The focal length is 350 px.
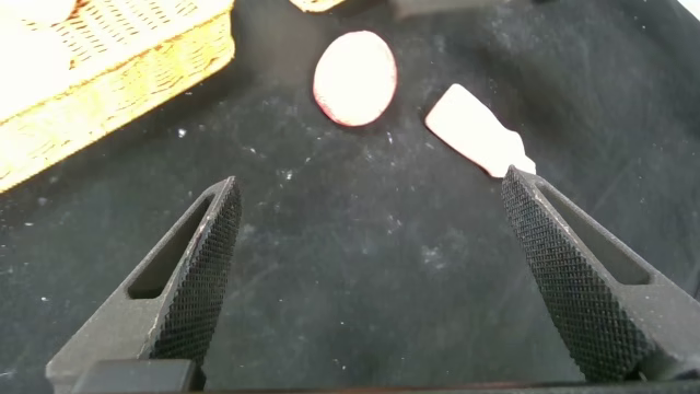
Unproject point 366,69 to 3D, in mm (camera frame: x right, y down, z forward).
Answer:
(19, -100, 279)

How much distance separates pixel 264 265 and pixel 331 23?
9.78 inches

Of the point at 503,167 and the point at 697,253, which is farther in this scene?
the point at 697,253

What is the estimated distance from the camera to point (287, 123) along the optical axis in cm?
31.0

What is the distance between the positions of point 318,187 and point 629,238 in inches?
13.03

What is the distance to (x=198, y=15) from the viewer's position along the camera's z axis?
0.244 metres

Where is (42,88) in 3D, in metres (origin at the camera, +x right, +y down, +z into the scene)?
(-0.173, -0.062, 0.201)

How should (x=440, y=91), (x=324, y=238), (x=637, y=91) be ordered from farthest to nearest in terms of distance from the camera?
(x=637, y=91) > (x=440, y=91) > (x=324, y=238)

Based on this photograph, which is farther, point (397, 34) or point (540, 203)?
point (397, 34)

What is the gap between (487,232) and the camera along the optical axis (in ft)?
1.064

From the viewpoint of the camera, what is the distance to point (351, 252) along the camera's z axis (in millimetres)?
287

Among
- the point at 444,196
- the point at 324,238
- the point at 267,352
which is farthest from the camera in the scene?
the point at 444,196

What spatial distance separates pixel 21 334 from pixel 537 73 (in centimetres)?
52.1

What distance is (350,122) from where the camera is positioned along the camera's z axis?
0.299 metres

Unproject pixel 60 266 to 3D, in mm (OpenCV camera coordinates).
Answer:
(-188, 47, 232)

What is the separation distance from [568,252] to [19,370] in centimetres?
29.3

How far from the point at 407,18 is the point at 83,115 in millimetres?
320

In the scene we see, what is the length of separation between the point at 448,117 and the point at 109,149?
0.287m

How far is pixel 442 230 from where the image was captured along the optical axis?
31.4 cm

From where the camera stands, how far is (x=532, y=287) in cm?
31.8

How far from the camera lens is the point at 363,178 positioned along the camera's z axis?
0.311 meters

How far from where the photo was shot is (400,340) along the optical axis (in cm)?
27.3
